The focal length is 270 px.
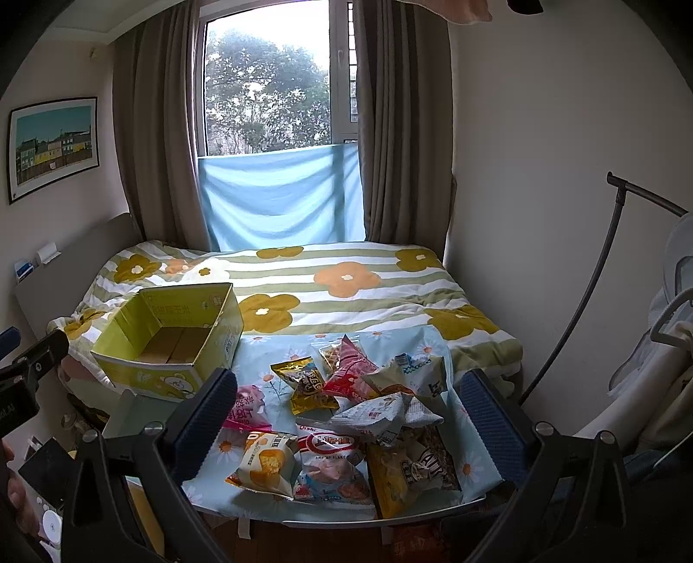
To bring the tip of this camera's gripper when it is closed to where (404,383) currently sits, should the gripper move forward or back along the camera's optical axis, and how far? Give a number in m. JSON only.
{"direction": "forward", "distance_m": 0.268}

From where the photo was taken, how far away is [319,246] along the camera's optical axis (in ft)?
5.09

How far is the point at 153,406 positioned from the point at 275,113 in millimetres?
1787

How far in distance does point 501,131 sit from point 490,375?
101.2cm

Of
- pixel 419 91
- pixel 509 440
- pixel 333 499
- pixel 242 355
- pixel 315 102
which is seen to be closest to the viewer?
pixel 509 440

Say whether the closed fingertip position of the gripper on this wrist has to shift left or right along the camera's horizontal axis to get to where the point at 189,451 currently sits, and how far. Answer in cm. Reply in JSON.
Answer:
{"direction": "left", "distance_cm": 5.4}

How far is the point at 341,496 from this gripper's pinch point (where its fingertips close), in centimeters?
29.2

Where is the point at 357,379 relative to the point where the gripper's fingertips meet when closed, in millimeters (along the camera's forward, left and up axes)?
(299, -17, -104)

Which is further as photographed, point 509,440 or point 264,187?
point 264,187

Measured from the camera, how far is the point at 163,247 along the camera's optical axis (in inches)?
58.00

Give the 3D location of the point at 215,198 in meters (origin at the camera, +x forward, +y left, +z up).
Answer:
(1.597, 0.912, 0.672)

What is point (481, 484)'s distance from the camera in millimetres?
262

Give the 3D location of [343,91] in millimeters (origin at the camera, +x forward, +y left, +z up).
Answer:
(1352, 19, 1324)

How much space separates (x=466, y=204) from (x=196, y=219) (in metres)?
1.72

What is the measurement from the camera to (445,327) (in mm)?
841

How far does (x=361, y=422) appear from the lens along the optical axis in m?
0.31

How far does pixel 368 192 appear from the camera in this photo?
1.55 meters

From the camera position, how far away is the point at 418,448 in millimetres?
317

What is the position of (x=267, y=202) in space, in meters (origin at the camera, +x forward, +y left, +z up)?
(1.668, 0.537, 0.633)

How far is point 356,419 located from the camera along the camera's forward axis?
0.33 meters

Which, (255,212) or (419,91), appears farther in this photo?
(255,212)

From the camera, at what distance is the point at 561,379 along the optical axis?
2.041 ft

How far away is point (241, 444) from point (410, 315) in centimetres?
75.8

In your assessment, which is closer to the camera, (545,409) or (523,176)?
(545,409)

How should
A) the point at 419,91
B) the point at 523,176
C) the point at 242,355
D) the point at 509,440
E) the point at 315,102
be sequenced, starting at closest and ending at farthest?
the point at 509,440 < the point at 242,355 < the point at 523,176 < the point at 419,91 < the point at 315,102

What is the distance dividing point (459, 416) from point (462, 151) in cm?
145.6

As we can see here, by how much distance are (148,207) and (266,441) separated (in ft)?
6.08
